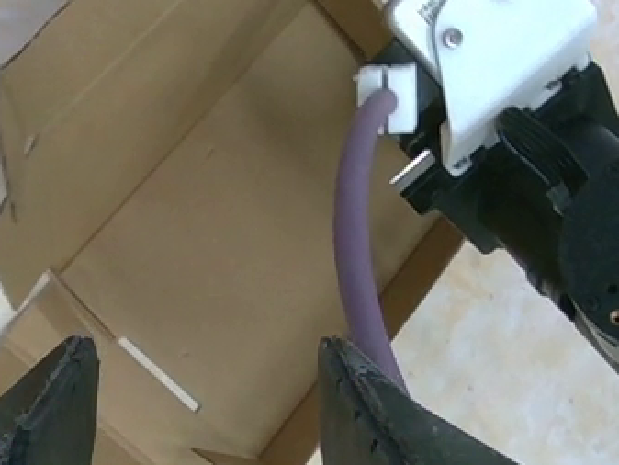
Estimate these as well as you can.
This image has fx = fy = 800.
The spot at pixel (x=570, y=234) is how far from the camera?
A: 11.0 centimeters B: 21.4 centimeters

B

The spot at pixel (x=179, y=348) is how far from the camera?
A: 35.8 centimeters B: 17.3 centimeters

A

The spot at pixel (x=296, y=269) is how far from the camera?
A: 80.5 centimeters B: 166.3 centimeters C: 39.0 centimeters D: 343.3 centimeters

C

The spot at pixel (x=537, y=375) is how far from the camera?
A: 80.0 centimeters B: 26.2 centimeters C: 139.9 centimeters D: 45.8 centimeters

D

The spot at pixel (x=570, y=118) is how far from the camera?
A: 61.8 centimeters B: 30.1 centimeters

B

